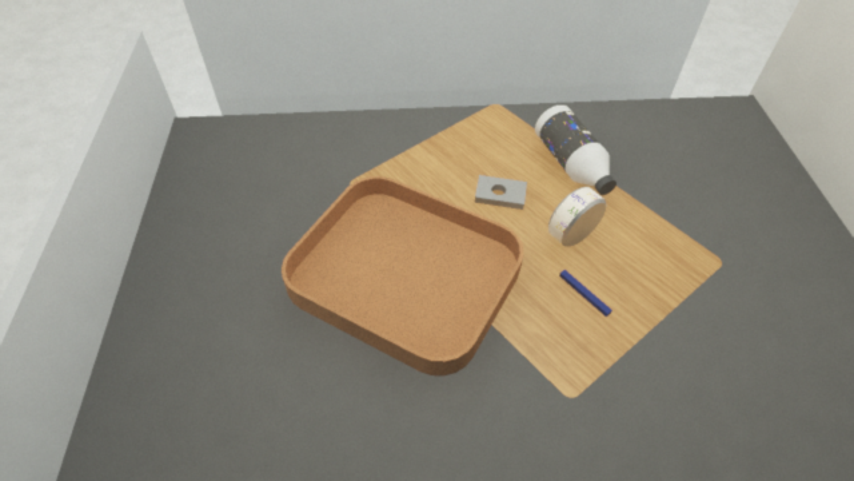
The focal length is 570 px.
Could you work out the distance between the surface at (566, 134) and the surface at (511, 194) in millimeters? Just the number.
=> 130
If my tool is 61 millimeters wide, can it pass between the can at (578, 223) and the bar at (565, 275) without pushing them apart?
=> Nope.
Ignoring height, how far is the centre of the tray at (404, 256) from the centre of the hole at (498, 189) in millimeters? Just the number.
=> 208
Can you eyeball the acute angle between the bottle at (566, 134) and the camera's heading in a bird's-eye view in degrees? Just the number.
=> 22
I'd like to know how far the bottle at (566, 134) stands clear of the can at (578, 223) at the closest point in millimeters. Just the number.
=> 32
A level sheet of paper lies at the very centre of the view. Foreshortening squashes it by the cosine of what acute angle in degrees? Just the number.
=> 39
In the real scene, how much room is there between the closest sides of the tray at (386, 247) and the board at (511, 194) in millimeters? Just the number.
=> 52
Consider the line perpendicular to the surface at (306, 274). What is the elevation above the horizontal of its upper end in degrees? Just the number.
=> 90
